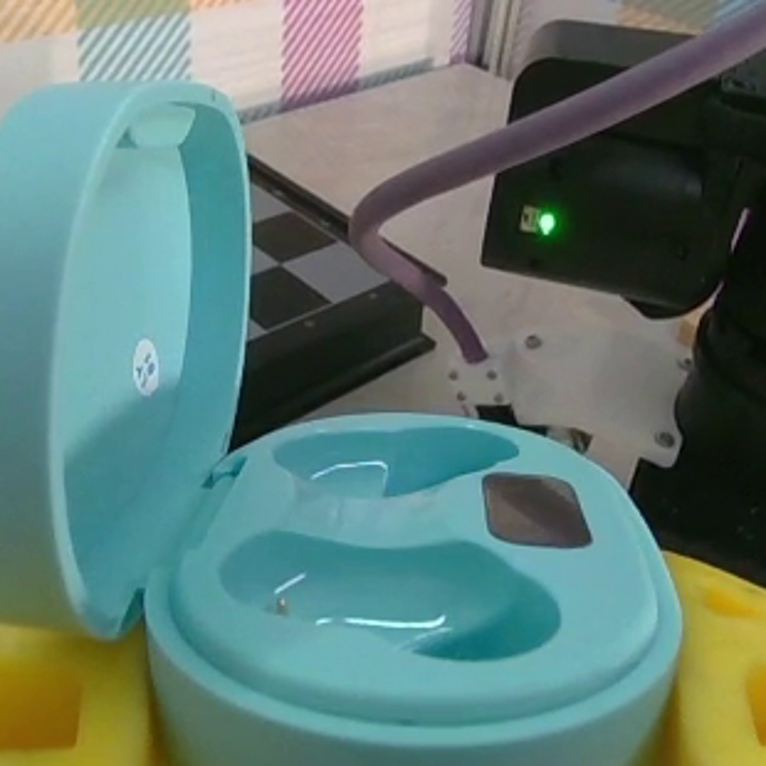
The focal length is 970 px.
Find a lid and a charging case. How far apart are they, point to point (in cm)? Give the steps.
Lid: at (134, 431), depth: about 8.7 cm
Charging case: at (408, 616), depth: about 7.2 cm
Difference across the image: about 2.7 cm
Depth difference = 8.7 - 7.2 = 1.5 cm
Distance = sqrt(difference across the image^2 + depth difference^2) = sqrt(2.7^2 + 1.5^2) = 3.1 cm
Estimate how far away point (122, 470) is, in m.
0.082
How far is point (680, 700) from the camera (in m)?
0.062
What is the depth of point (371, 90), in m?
0.802
